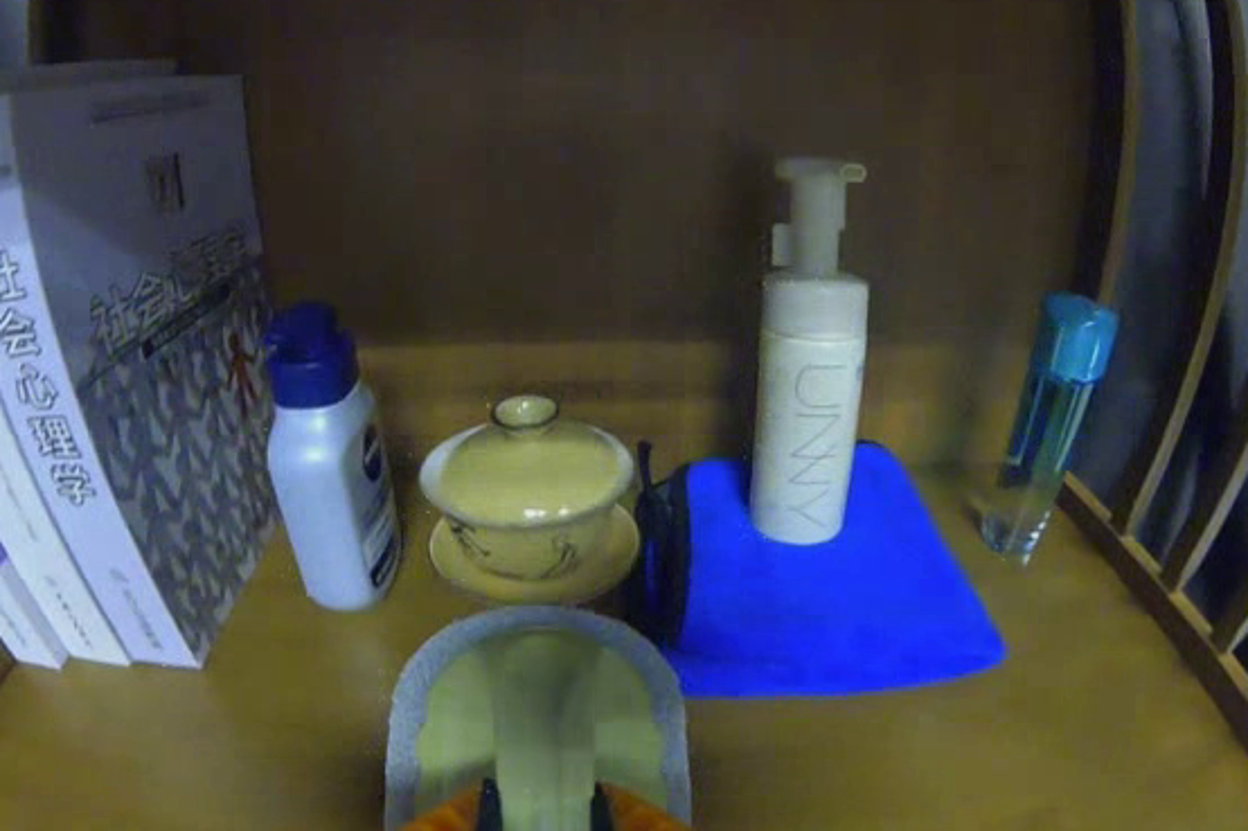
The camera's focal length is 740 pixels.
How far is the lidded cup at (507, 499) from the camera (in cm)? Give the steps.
True span: about 7.9 cm
Edge pixels: (422, 499), (636, 499)
Span in pixels = 636 - 422 = 214 px
Depth = focal length * true span / span in pixels = 740 * 7.9 / 214 = 27.3 cm
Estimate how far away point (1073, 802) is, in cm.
18.4
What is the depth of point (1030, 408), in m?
0.275
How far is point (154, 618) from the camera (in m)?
0.247
